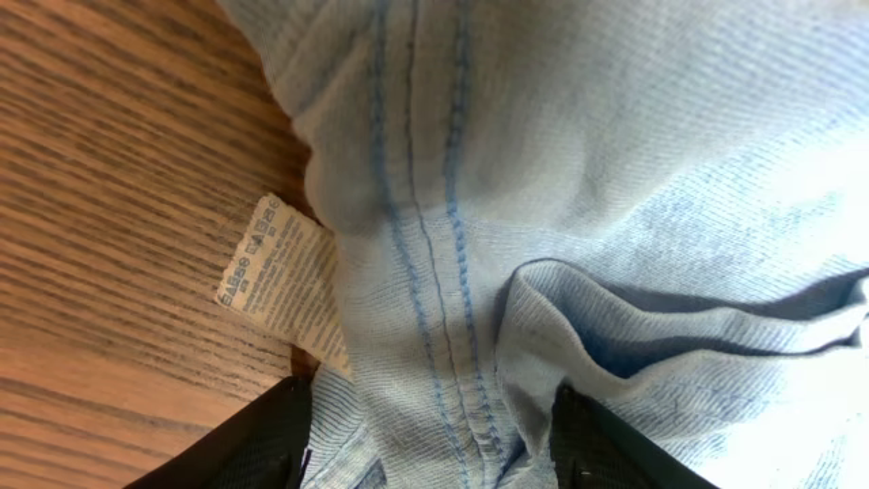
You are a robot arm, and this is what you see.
[request] Determine if the label is positioned left of the end effector.
[A] Yes [B] No
[reply] [A]
[request] Report the label's offset above or below the gripper's aim line in the end effector's frame.
[A] 28mm down [B] 28mm up
[reply] [B]
[request] Quick one: depth of the label?
[A] 126mm [B] 85mm [C] 186mm
[reply] [B]
